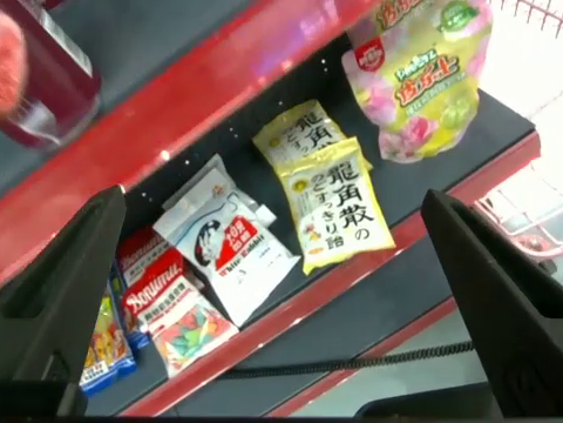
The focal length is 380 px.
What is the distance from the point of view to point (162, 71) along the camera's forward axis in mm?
202

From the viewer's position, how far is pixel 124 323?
0.60 m

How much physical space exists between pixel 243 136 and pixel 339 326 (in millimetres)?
505

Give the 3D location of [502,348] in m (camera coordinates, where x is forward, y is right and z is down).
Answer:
(0.095, 0.052, 0.032)

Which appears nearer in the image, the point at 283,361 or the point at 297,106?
the point at 297,106

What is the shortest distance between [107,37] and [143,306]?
0.45m

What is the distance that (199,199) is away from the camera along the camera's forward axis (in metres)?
0.62

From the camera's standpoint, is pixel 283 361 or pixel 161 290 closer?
pixel 161 290

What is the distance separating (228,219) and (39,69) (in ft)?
1.40

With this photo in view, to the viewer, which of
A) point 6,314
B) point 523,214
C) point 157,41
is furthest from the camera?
point 523,214

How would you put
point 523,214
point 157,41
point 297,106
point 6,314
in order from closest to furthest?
1. point 6,314
2. point 157,41
3. point 297,106
4. point 523,214

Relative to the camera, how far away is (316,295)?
1.862 ft

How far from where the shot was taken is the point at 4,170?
0.20 metres

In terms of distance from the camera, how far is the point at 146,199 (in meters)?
0.67

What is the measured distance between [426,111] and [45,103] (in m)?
0.47

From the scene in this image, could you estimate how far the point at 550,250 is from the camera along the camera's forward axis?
0.85 metres

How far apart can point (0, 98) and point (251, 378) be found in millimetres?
877

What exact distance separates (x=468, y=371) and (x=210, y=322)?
2.052 ft

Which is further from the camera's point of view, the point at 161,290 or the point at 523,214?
the point at 523,214

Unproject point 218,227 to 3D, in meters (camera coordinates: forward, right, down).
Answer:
(0.594, -0.098, 0.026)

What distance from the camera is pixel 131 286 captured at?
62.1cm

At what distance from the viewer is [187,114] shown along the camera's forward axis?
0.708 feet

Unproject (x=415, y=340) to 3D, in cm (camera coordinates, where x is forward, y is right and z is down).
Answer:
(92.7, 31.2, 30.3)
